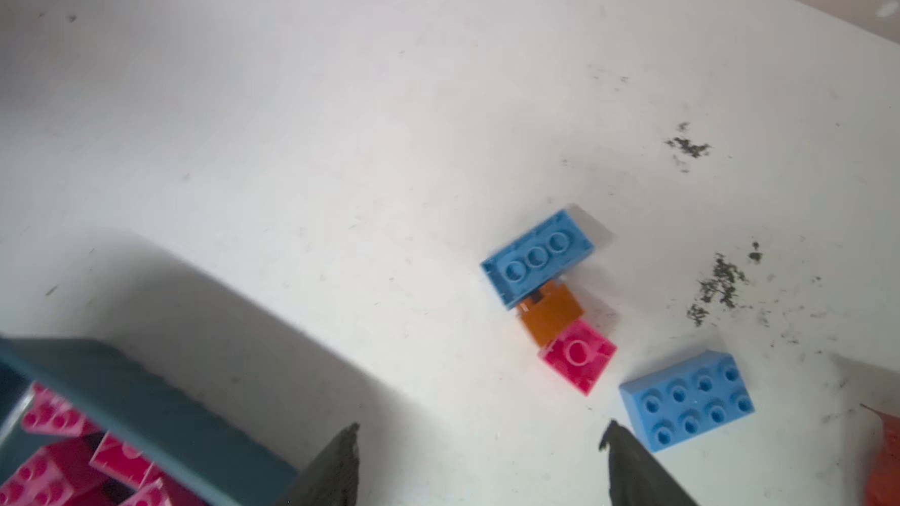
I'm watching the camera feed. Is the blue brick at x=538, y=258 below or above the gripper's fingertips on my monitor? above
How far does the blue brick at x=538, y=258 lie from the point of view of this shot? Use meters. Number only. 0.215
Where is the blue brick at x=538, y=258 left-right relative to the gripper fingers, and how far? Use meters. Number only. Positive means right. 0.036
